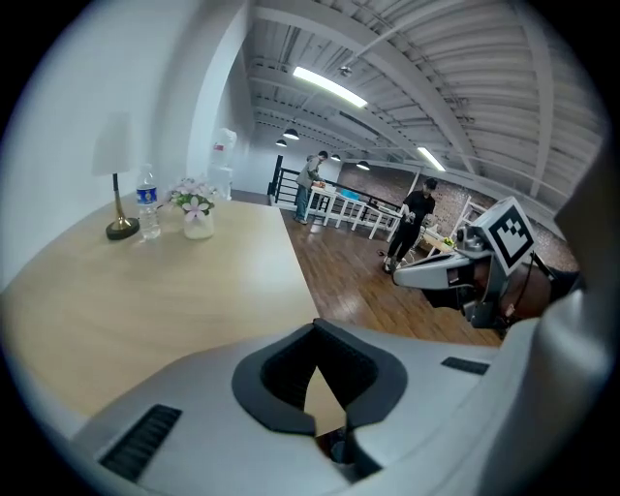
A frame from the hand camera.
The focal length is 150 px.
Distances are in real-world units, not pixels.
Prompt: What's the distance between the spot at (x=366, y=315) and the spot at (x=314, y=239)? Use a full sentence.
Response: The estimated distance from the spot at (x=314, y=239) to the spot at (x=366, y=315) is 1.52 m.

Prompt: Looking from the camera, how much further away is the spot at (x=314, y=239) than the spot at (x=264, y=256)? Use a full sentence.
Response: The spot at (x=314, y=239) is farther from the camera than the spot at (x=264, y=256) by 2.06 m.

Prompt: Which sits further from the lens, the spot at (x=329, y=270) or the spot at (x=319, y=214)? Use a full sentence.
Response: Comparing the spot at (x=329, y=270) and the spot at (x=319, y=214), the more distant object is the spot at (x=319, y=214).

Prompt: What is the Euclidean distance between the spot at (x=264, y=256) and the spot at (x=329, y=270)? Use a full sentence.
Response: The distance from the spot at (x=264, y=256) to the spot at (x=329, y=270) is 1.45 m.

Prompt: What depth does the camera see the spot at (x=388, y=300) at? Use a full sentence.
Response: The camera sees the spot at (x=388, y=300) at a depth of 1.58 m.

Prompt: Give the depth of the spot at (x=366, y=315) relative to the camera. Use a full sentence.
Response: The estimated depth of the spot at (x=366, y=315) from the camera is 1.31 m.

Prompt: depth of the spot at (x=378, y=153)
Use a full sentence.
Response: The spot at (x=378, y=153) has a depth from the camera of 4.74 m.

